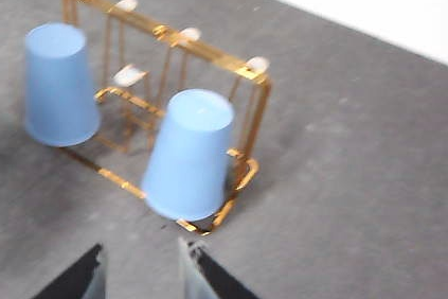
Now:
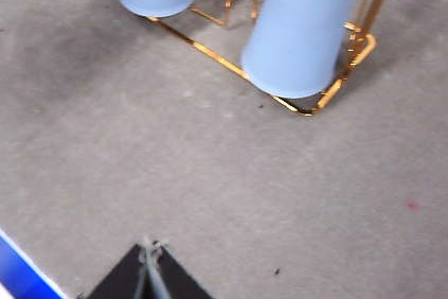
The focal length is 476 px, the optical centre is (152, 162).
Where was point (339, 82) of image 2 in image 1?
[229, 203]
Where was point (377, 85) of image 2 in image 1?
[262, 204]
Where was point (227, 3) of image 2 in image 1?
[127, 132]
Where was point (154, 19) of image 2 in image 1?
[59, 148]
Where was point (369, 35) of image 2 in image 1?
[250, 161]
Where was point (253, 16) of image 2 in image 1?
[150, 145]
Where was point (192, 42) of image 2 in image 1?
[96, 168]
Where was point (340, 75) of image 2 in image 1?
[229, 198]
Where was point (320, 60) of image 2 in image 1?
[210, 188]
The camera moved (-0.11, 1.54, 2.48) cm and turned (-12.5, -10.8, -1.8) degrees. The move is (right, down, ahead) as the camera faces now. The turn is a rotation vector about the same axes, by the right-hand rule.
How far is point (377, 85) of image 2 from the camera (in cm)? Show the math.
Same point in image 1: (262, 204)
Lens distortion: small
With the camera's turn undone = (262, 204) rotated by (12.5, 10.8, 1.8) degrees = (363, 104)
Shift in y = 104 − 85 = 19 px
Pixels from centre = 104 − 162 = -58 px
Depth = (focal length × move down − pixels from centre × move ahead) ÷ shift = (476 × 1.54 − (-58) × 2.48) ÷ 19 = (733.04 − (-143.84)) ÷ 19 = 876.88 ÷ 19 = 46.2 cm
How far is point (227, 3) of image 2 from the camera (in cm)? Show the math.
Same point in image 1: (127, 132)
Lens distortion: small
With the camera's turn undone = (127, 132) rotated by (12.5, 10.8, 1.8) degrees = (221, 24)
Shift in y = 24 − 3 = 21 px
Pixels from centre = 24 − 162 = -138 px
Depth = (focal length × move down − pixels from centre × move ahead) ÷ shift = (476 × 1.54 − (-138) × 2.48) ÷ 21 = (733.04 − (-342.24)) ÷ 21 = 1075.28 ÷ 21 = 51.2 cm
